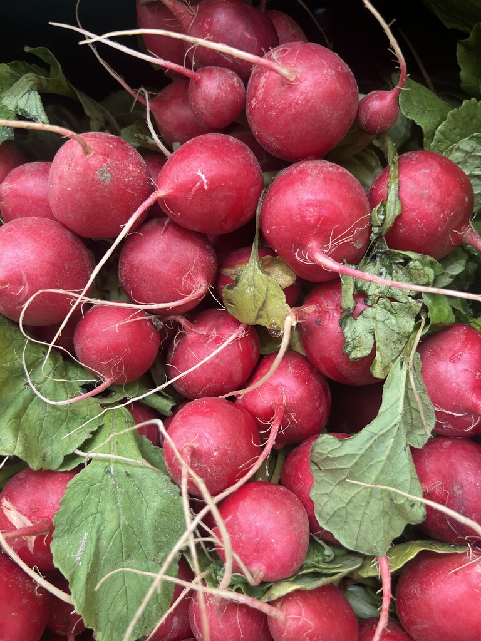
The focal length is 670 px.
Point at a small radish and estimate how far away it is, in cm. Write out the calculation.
Location: (98, 185)
Edge pixels: (79, 235), (116, 136)
Span in pixels = sqrt((116 - 79)^2 + (235 - 136)^2) = 106 px
Real span: about 2.9 cm
Depth = focal length * real span / span in pixels = 670 * 2.9 / 106 = 18.3 cm
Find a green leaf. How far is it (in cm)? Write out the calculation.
Location: (374, 467)
Edge pixels: (345, 546), (412, 338)
Span in pixels = sqrt((412 - 345)^2 + (546 - 338)^2) = 219 px
Real span: about 6.0 cm
Depth = focal length * real span / span in pixels = 670 * 6.0 / 219 = 18.4 cm
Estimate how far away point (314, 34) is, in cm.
24.2
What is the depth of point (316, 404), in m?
0.199
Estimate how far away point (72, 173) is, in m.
0.182
